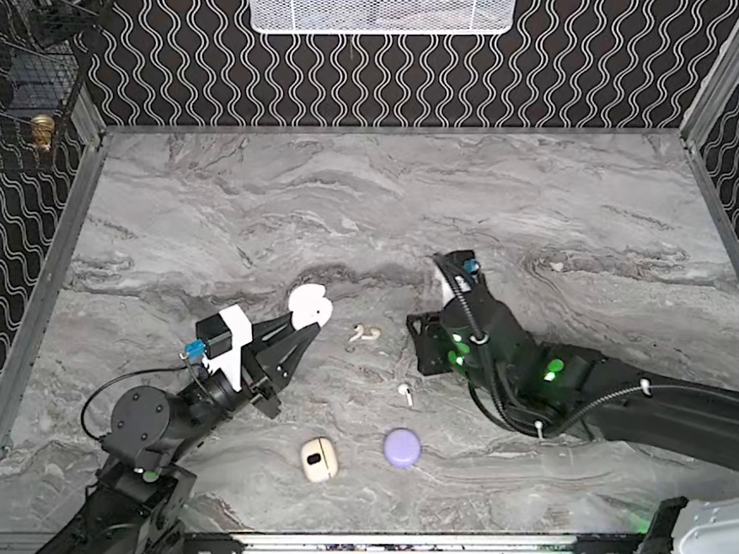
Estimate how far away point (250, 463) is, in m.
0.847
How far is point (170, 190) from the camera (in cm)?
114.3
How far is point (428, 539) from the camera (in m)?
0.793
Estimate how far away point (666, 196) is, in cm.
112.9
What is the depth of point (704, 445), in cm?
50.5
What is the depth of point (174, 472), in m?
0.637
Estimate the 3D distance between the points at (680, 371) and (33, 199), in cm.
106.8
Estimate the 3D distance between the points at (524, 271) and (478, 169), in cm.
23.1
